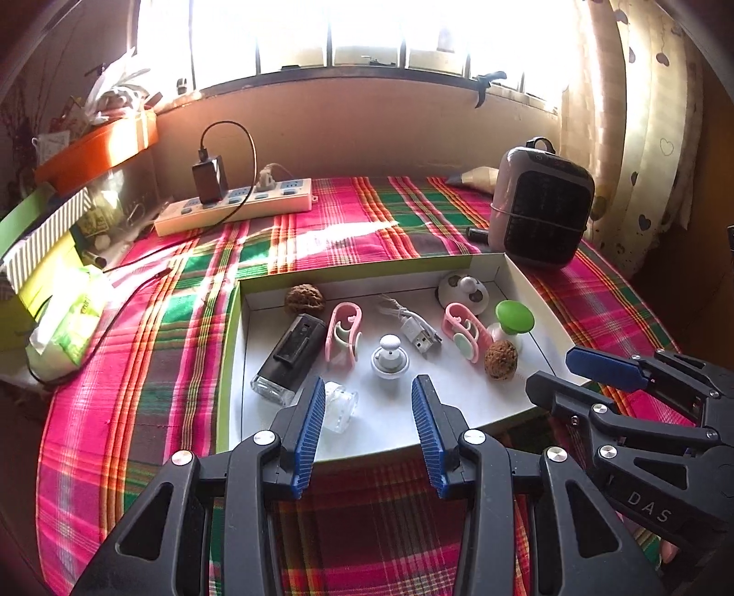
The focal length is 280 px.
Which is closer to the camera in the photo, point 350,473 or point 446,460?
point 446,460

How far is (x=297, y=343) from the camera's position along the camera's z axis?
0.18m

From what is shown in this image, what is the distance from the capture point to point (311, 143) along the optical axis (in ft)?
1.56

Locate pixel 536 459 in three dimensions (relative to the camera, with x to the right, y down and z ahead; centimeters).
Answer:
(5.2, 4.5, 6.7)

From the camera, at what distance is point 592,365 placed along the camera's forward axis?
128 millimetres

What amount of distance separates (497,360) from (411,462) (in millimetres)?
87

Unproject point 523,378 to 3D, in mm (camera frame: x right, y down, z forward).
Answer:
(120, 51, 189)

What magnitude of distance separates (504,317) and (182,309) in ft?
0.93

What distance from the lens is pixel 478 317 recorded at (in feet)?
0.76

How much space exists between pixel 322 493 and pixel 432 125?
1.988 feet

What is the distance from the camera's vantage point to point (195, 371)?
7.51 inches

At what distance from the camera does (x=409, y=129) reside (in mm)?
474

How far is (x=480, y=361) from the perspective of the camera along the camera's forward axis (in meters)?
0.20

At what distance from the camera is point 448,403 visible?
177mm

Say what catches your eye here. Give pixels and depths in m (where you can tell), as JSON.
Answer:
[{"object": "charger", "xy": [208, 180], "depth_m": 0.329}, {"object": "white knob", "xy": [389, 355], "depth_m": 0.180}, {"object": "black lighter-like block", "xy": [294, 351], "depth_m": 0.179}, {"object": "USB cable", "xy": [415, 327]}, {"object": "clear cap", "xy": [341, 406]}, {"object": "tissue pack", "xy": [69, 317]}]

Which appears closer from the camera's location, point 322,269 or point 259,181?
point 322,269

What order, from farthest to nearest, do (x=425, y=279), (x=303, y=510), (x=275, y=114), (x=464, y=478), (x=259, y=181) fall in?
(x=275, y=114) > (x=259, y=181) > (x=425, y=279) > (x=303, y=510) > (x=464, y=478)

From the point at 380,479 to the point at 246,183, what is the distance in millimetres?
570
